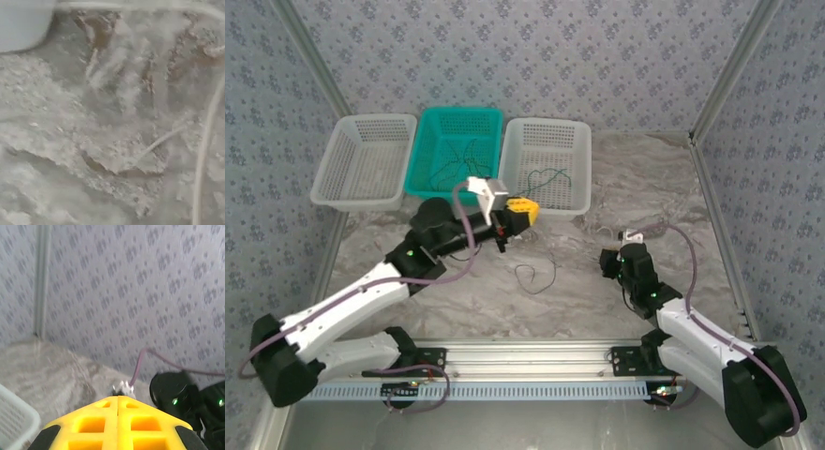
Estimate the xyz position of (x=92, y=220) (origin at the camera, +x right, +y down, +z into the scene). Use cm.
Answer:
(-0.8, 4.4, 17.0)

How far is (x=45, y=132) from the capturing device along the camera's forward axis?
0.202 metres

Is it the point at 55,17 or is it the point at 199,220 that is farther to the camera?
the point at 55,17

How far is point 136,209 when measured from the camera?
0.164 m

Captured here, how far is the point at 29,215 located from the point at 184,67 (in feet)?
0.307

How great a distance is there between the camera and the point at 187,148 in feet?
0.553

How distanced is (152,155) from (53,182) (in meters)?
0.046

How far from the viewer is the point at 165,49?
19.9 cm

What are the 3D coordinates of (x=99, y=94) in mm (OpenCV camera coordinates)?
(-6, -8, 201)

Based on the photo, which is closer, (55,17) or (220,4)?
(220,4)

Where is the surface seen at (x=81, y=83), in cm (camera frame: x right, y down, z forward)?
(-1.4, -1.4, 20.9)

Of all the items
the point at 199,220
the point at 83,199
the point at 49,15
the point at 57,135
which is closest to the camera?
the point at 199,220

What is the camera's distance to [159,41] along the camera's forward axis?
0.203m

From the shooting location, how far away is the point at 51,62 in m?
0.224

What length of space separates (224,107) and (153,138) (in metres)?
0.033

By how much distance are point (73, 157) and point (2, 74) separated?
0.072m

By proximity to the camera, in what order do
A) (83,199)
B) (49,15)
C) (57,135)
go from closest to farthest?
(83,199) → (57,135) → (49,15)

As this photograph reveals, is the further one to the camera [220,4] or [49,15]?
[49,15]

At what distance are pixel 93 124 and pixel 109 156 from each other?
19mm

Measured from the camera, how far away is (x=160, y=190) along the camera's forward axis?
164 mm

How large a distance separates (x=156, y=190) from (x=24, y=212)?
6.0 centimetres

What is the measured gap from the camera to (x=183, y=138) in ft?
0.564

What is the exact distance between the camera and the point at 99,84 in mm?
204
